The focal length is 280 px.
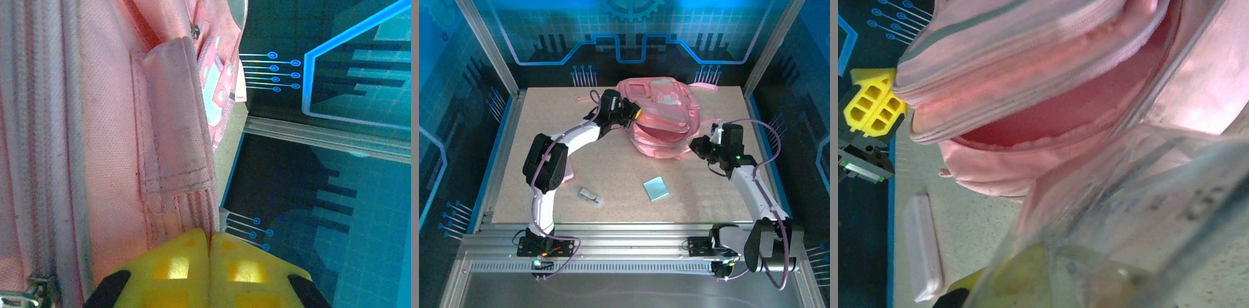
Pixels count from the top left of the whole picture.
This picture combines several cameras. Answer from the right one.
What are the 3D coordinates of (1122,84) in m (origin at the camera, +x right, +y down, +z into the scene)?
(0.062, -0.055, 0.217)

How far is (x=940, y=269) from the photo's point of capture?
50.4 cm

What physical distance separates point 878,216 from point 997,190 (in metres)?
0.710

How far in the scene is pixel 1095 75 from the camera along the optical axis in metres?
0.180

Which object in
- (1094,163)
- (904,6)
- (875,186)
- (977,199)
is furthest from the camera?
(875,186)

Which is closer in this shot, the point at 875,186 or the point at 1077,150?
the point at 1077,150

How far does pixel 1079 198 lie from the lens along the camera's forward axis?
0.205 metres

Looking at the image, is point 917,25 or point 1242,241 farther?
point 917,25

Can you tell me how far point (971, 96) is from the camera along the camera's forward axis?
0.212 metres

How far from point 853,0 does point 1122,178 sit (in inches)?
23.38

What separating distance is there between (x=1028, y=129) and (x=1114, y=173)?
88 mm

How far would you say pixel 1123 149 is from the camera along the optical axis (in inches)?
8.06

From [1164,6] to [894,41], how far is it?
632 mm

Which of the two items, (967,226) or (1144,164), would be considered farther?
(967,226)

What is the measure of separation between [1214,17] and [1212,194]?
0.120 meters

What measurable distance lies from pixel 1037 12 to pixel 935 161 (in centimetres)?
45.3

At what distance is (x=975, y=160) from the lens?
10.30 inches

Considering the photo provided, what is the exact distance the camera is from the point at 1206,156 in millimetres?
199

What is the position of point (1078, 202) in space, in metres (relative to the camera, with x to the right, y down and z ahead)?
(0.027, 0.036, 0.205)

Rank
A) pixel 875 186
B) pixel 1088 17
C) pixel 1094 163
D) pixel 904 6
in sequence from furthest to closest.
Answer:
pixel 875 186
pixel 904 6
pixel 1094 163
pixel 1088 17

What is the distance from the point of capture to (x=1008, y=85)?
200 millimetres

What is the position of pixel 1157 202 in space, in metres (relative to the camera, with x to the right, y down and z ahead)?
(0.087, 0.037, 0.206)

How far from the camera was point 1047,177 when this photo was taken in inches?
8.98
